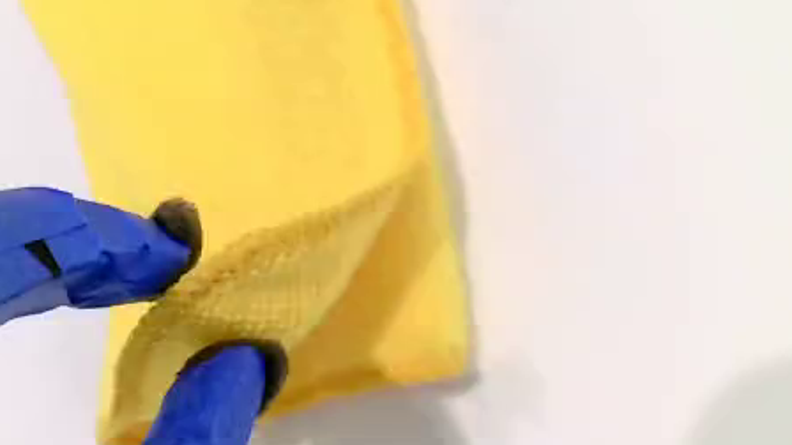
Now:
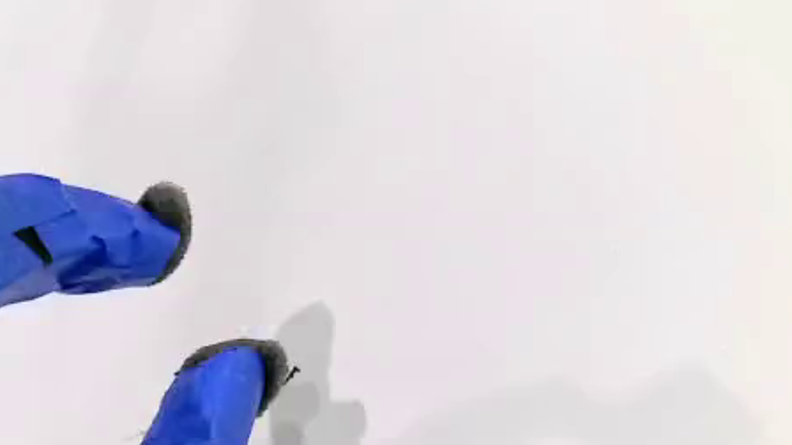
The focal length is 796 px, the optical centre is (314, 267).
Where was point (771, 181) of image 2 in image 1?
out of view
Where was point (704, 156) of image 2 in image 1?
out of view
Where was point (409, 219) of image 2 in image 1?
[598, 331]
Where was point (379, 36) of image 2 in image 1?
[486, 159]
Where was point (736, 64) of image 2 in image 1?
out of view
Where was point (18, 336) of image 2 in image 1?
out of view
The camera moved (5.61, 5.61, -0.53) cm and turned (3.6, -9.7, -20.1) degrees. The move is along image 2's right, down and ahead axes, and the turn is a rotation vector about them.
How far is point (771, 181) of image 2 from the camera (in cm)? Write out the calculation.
In image 1: out of view, so can't triangulate
Estimated depth ~ 11.4 cm
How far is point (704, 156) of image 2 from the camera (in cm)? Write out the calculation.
In image 1: out of view, so can't triangulate
Estimated depth ~ 12.1 cm
